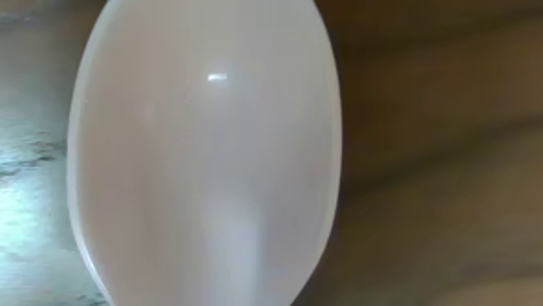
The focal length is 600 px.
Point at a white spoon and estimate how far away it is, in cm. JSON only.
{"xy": [203, 127], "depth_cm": 7.1}
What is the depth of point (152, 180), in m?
0.07
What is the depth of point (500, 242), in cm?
8.1
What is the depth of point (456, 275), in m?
0.08
